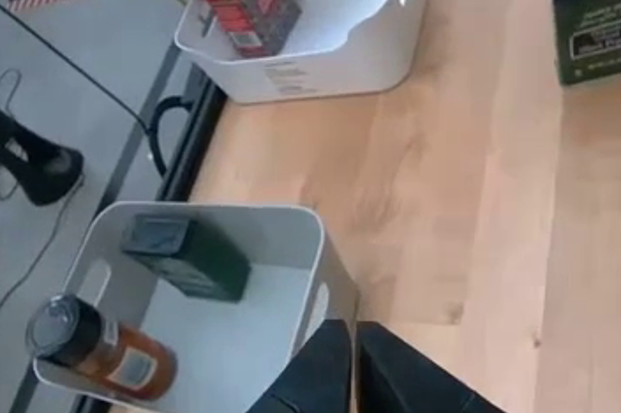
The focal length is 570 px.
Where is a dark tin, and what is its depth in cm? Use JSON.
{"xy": [182, 255], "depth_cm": 37.2}
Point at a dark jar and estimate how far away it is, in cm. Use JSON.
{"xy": [94, 343], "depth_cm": 35.8}
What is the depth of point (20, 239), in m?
2.02
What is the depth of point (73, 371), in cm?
36.3
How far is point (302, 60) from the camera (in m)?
0.46
